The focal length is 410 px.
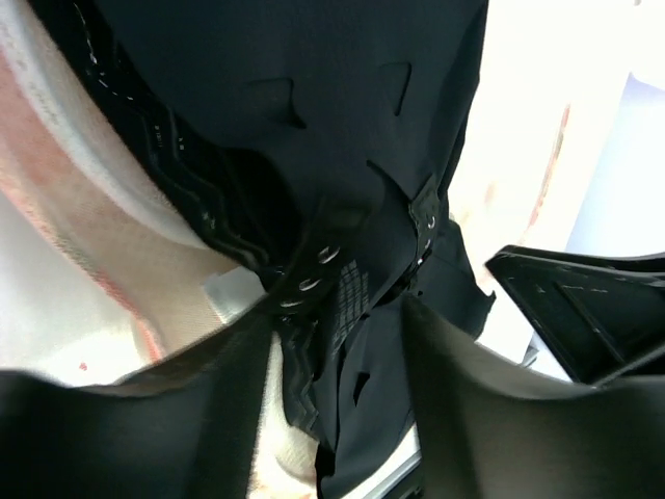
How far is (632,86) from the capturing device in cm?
49.0

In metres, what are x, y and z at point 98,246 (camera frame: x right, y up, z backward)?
(-0.069, 0.001, -0.116)

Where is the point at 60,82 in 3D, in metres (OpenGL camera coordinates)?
(-0.067, 0.041, -0.097)

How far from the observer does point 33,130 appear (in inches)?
3.80

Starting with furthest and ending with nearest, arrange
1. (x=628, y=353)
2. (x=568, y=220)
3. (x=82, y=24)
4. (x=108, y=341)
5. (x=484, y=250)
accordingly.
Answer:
(x=568, y=220), (x=484, y=250), (x=628, y=353), (x=108, y=341), (x=82, y=24)

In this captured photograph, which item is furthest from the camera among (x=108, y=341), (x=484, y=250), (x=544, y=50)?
(x=484, y=250)

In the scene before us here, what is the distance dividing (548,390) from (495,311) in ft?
1.222

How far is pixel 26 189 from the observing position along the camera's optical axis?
9.9 cm

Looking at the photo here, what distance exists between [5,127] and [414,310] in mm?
113

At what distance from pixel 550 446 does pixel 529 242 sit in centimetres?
40.8

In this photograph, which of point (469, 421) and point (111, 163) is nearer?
point (469, 421)

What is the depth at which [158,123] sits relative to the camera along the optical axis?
0.373ft

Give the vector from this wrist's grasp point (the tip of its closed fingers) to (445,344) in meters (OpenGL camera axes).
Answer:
(0.027, -0.003, 0.054)

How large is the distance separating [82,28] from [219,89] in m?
0.034

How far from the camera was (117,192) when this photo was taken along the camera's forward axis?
0.378ft

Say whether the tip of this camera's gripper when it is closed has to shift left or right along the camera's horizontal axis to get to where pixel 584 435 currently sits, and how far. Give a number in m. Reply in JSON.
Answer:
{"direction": "right", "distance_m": 0.025}

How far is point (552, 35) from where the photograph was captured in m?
0.284

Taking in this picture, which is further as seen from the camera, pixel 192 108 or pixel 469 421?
pixel 192 108

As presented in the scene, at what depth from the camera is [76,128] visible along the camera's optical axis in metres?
0.103

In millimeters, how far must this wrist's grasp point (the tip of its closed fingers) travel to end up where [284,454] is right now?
120

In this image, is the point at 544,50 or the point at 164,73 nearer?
the point at 164,73

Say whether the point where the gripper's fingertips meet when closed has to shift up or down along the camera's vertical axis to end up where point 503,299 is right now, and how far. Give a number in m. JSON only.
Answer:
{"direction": "down", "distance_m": 0.031}

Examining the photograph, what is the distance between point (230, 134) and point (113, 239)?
46 millimetres

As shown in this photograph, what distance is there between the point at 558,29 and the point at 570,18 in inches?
0.80

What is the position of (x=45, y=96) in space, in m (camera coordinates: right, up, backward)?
(-0.070, 0.037, -0.096)

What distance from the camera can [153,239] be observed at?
12.7 centimetres

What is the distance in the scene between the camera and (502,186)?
310 millimetres
